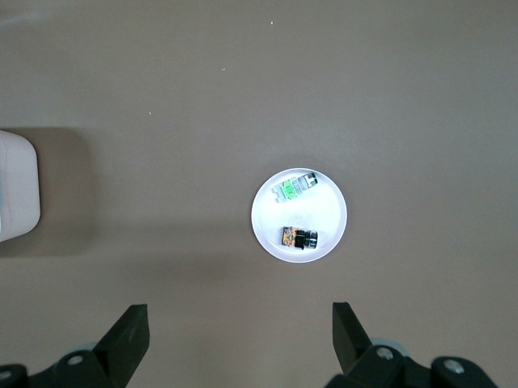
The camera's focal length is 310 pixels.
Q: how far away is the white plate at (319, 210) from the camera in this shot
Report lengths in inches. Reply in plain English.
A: The white plate at (319, 210) sits about 24.5 in away.
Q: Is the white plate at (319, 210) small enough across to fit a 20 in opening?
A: Yes
